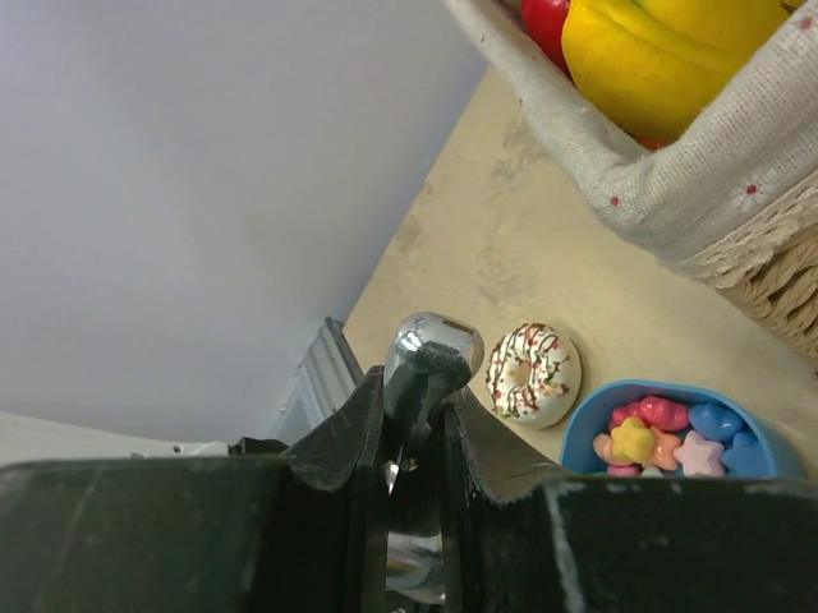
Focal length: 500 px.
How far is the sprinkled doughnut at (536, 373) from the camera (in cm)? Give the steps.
Physical size ≈ 6.7 cm
Edges: (519, 424), (547, 325)
Size in pixels = sqrt((547 - 519)^2 + (424 - 325)^2) = 103 px
Distance from the camera = focal length * physical size / size in pixels = 500 * 6.7 / 103 = 32.5 cm
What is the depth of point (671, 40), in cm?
18.1
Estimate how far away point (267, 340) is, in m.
0.64
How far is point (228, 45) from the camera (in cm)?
47.8
